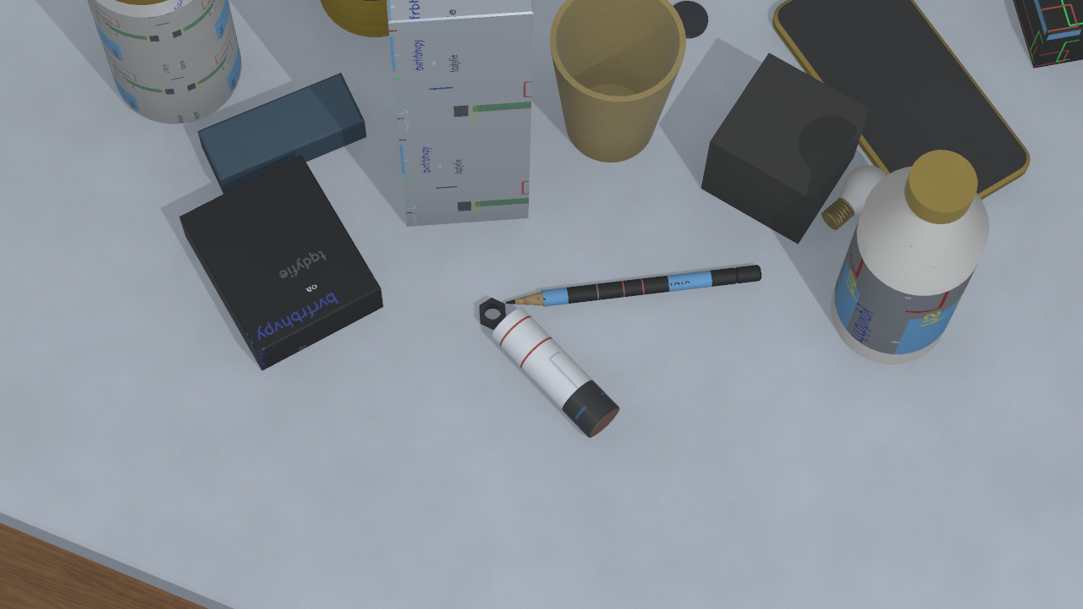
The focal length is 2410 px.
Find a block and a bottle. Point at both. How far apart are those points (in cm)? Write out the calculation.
Block: at (283, 132), depth ≈ 120.4 cm
Bottle: at (910, 259), depth ≈ 107.8 cm
Difference in the image plane ≈ 30.2 cm
Depth difference = 120.4 - 107.8 = 12.6 cm
Straight-line distance = sqrt(difference in the image plane^2 + depth difference^2) = sqrt(30.2^2 + 12.6^2) = 32.7 cm
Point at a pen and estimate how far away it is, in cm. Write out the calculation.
Position in the image: (642, 286)
Opposite edges: (506, 302), (760, 272)
Apparent size = sqrt((760 - 506)^2 + (302 - 272)^2) = 256 px
Physical size ≈ 12.7 cm
Depth = focal length * physical size / apparent size = 2410 * 12.7 / 256 = 119.6 cm
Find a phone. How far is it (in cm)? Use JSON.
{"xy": [902, 85], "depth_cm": 123.4}
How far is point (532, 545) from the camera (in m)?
1.152
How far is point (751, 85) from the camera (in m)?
1.178
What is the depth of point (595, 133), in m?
1.185
